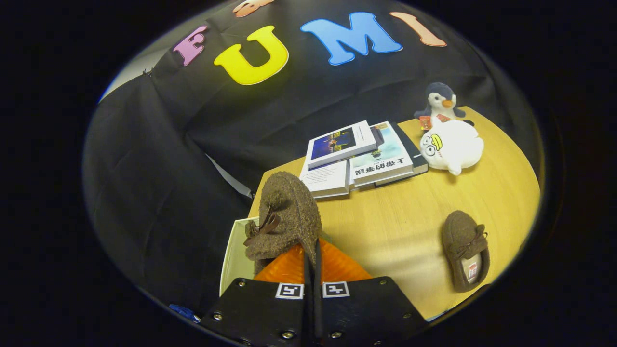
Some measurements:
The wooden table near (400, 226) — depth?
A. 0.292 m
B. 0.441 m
A.

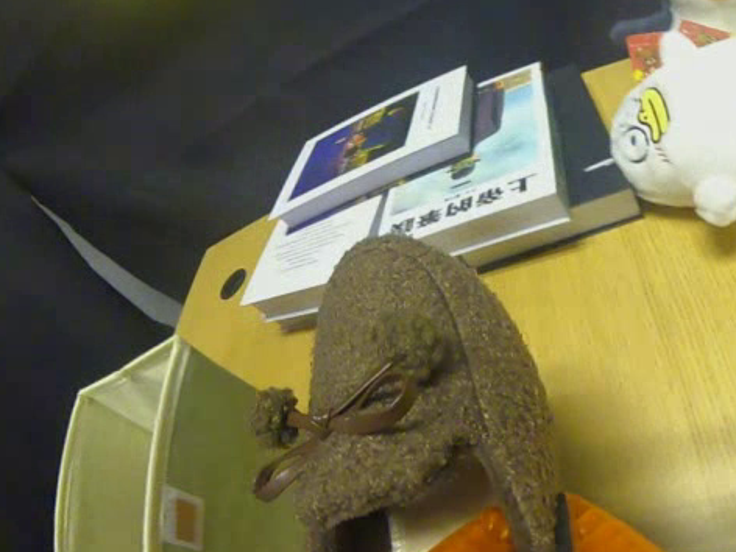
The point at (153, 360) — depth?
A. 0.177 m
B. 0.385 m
B.

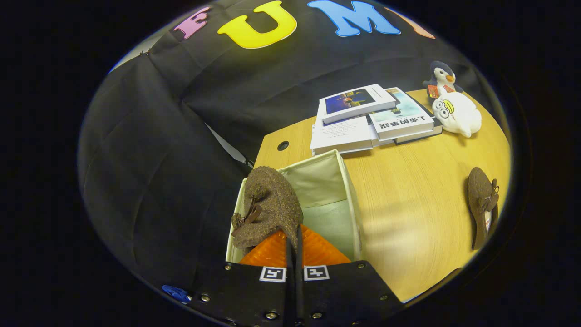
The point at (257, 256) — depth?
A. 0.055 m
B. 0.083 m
B.

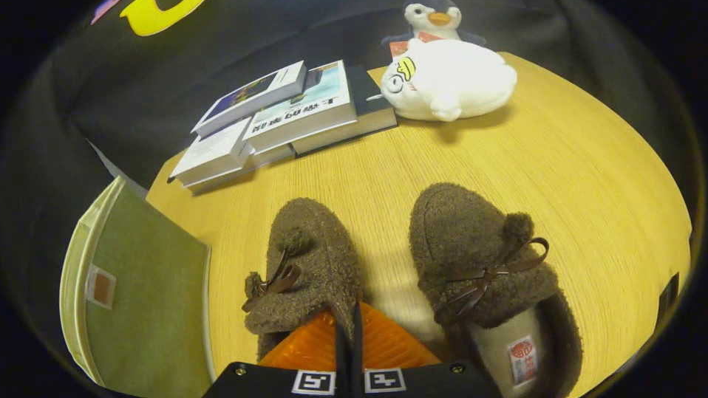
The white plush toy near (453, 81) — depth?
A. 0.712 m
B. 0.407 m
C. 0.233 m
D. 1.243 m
C.

